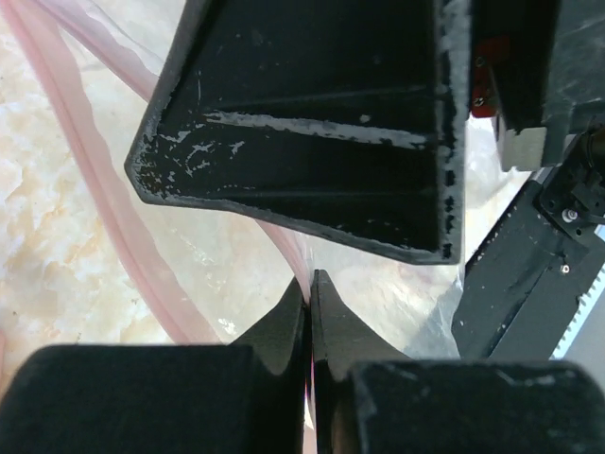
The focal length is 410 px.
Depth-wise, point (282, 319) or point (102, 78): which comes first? Point (282, 319) is nearer.
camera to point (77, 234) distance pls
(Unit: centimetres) I'd say 30 cm.
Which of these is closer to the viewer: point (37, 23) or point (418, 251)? That's point (418, 251).
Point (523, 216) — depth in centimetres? Roughly 39 cm.
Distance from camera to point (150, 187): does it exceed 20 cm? no
